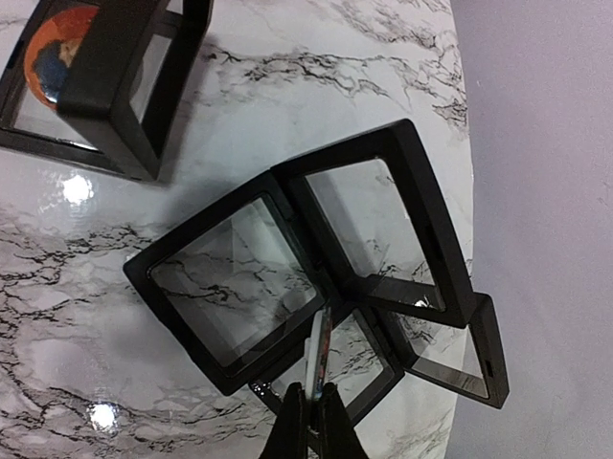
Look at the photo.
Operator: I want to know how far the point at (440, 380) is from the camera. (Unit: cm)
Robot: 14.9 cm from the camera.
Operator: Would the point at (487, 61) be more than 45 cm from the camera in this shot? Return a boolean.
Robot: False
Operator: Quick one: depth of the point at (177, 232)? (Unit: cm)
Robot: Somewhere near 11.2 cm.
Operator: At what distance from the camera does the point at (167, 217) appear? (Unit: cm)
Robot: 11.8 cm.
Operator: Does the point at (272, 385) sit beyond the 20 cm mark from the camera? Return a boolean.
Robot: False
